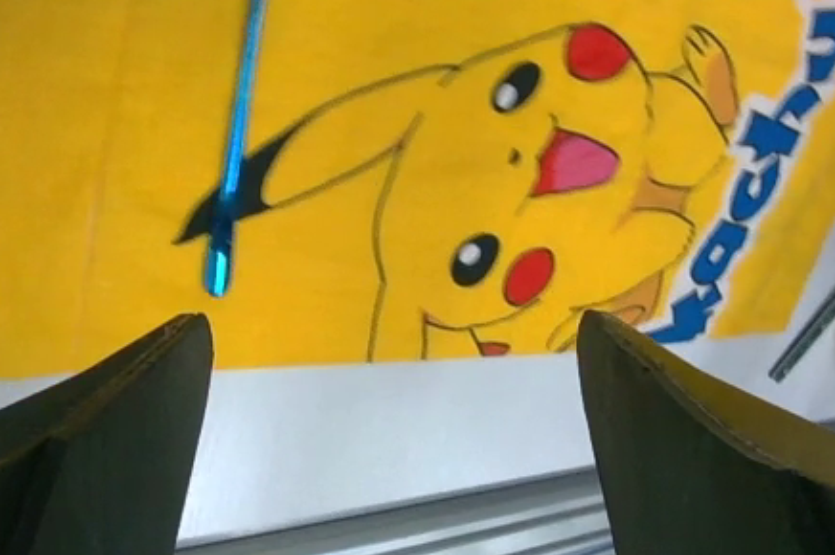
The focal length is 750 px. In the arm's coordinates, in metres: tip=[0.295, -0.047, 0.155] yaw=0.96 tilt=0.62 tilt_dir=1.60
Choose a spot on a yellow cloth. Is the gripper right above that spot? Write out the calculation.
Yellow cloth: pixel (592, 44)
Spot straight below the gripper: (184, 107)
Offset right in the picture ~ 0.189 m
Offset up in the picture ~ -0.005 m, after correcting for the viewing angle (in raw pixels, the point is above the landing spot)
Picture right, in the arm's axes = (cos(yaw), sin(yaw)) = (cos(0.96), sin(0.96)) = (0.574, 0.819)
Picture up, in the arm's axes = (-sin(yaw), cos(yaw)) = (-0.819, 0.574)
Move = offset right * picture right + offset up * picture up = 0.189 * (0.574, 0.819) + (-0.005) * (-0.819, 0.574) = (0.113, 0.152) m
Goal = tip + move = (0.295, -0.047) + (0.113, 0.152) = (0.408, 0.105) m
Length of the move = sqrt(0.113**2 + 0.152**2) = 0.189 m
Lined up (within 0.02 m)? 0.189 >= 0.02, so no
